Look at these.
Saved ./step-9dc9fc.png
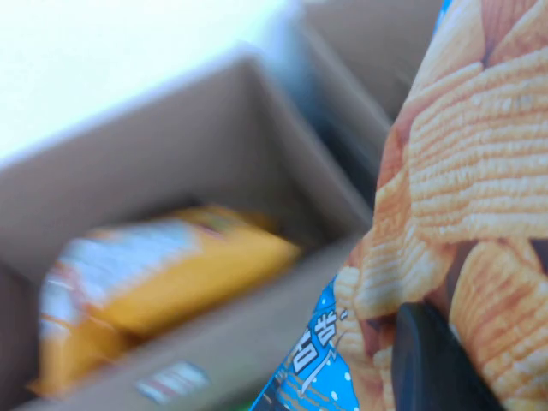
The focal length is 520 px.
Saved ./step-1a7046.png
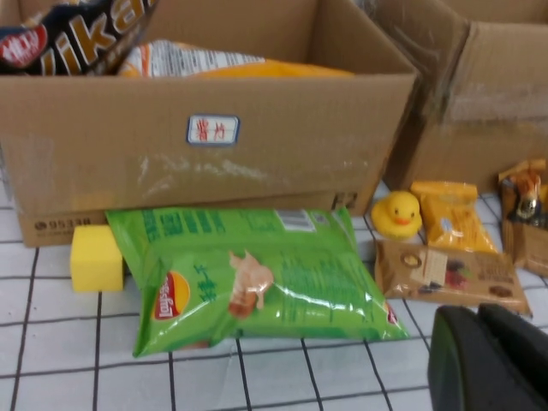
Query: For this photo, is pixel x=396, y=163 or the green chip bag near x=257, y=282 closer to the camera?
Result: the green chip bag near x=257, y=282
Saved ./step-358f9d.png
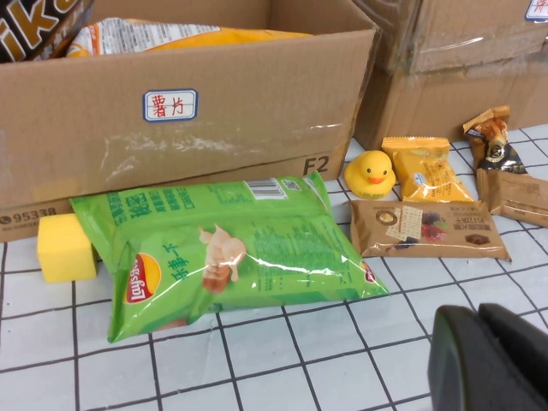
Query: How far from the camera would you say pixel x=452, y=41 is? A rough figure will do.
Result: around 18 inches
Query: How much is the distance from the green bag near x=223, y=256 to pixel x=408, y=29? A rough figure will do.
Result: around 10 inches
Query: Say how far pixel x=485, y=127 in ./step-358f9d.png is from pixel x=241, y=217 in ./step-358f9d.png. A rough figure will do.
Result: around 12 inches
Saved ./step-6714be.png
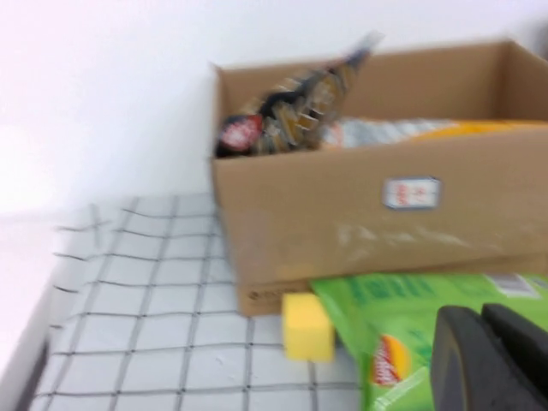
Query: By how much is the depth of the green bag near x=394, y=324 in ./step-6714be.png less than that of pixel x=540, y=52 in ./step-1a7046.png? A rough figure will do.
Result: 4 inches
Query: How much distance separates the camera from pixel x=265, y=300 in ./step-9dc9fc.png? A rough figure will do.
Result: around 13 inches
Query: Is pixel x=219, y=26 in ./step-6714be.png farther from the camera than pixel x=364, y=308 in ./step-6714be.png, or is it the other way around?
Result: pixel x=219, y=26 in ./step-6714be.png
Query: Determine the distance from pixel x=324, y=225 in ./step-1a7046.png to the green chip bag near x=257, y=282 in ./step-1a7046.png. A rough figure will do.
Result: around 4 inches
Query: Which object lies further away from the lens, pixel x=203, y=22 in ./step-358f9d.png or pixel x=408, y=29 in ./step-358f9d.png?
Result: pixel x=203, y=22 in ./step-358f9d.png
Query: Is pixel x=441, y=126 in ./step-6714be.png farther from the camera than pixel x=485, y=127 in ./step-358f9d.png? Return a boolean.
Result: false
